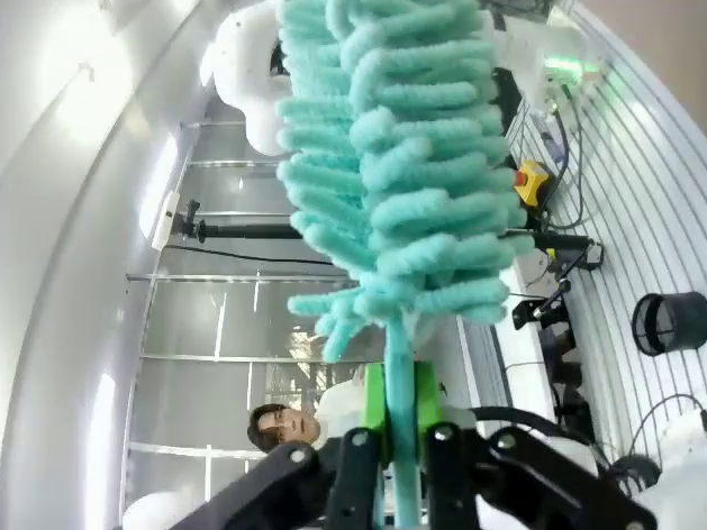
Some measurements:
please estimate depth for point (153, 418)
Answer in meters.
2.12 metres

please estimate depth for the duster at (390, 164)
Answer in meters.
0.11 metres

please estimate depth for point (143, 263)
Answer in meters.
2.61 metres

